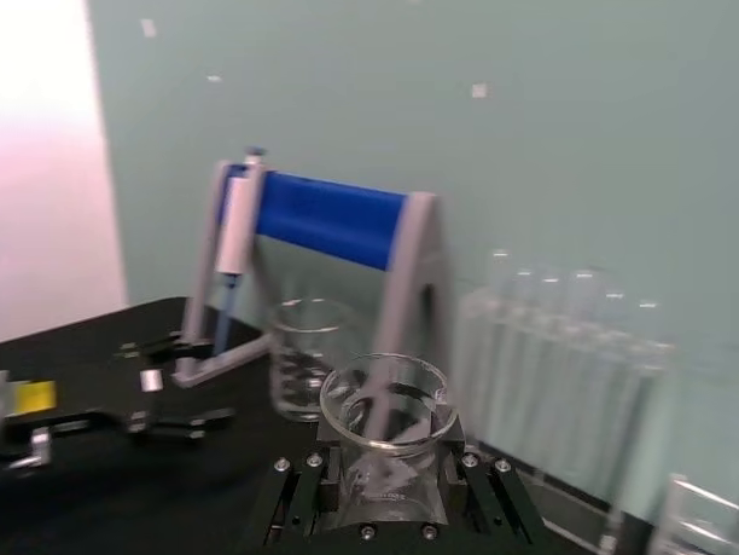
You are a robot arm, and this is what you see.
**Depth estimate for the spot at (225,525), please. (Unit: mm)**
396 mm

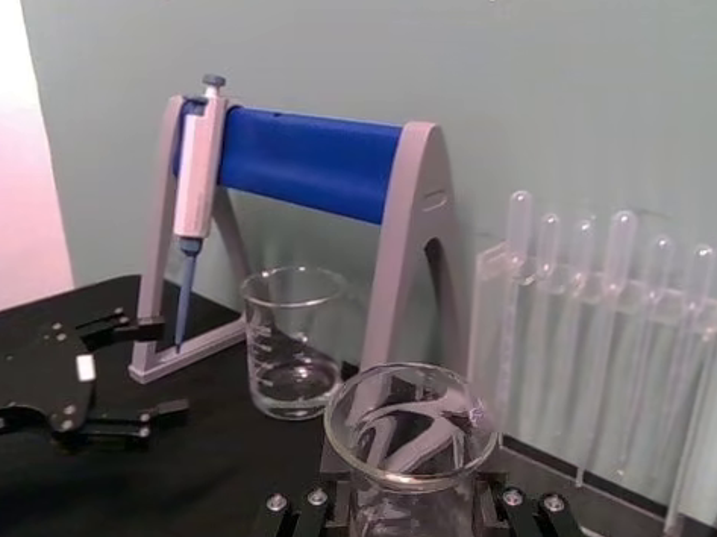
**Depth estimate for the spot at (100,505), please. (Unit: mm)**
441 mm

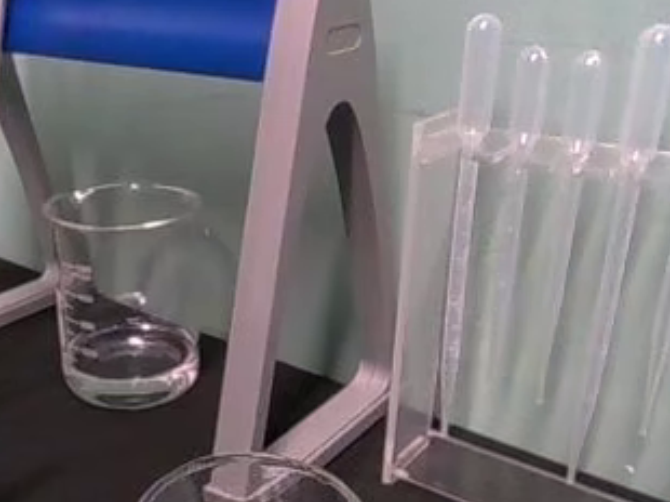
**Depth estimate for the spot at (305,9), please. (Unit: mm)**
360 mm

